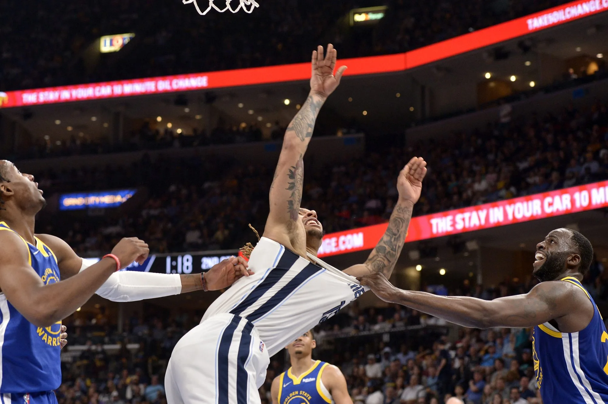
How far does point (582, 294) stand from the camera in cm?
388

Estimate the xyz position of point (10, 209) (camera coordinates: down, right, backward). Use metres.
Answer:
(0.04, -1.58, -3.50)

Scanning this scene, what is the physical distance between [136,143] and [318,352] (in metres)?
16.1

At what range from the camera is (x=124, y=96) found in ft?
92.8

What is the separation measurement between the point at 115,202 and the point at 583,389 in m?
26.4

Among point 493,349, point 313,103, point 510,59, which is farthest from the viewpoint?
point 510,59

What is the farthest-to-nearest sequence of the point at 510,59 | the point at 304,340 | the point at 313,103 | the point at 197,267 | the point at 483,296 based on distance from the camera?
the point at 510,59 → the point at 197,267 → the point at 483,296 → the point at 304,340 → the point at 313,103

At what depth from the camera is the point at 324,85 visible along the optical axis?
170 inches

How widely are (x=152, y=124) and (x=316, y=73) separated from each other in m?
29.2

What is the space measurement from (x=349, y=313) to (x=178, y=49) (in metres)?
16.4

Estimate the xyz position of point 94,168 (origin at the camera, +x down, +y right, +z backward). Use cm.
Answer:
(-150, -951, -2944)

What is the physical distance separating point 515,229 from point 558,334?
16.9 metres

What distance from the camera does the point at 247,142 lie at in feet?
93.6

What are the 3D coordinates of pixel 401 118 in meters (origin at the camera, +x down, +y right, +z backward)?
(-3.96, 4.63, -30.75)

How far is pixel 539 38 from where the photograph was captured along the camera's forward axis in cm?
2419

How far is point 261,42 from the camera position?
29.6 metres

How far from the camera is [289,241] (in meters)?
3.90

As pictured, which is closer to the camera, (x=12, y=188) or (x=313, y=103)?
(x=12, y=188)

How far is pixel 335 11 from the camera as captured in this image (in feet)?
101

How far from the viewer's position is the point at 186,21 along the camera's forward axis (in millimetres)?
31781

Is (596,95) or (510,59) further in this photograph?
(510,59)

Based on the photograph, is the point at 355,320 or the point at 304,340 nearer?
the point at 304,340

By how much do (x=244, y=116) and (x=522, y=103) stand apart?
528 inches
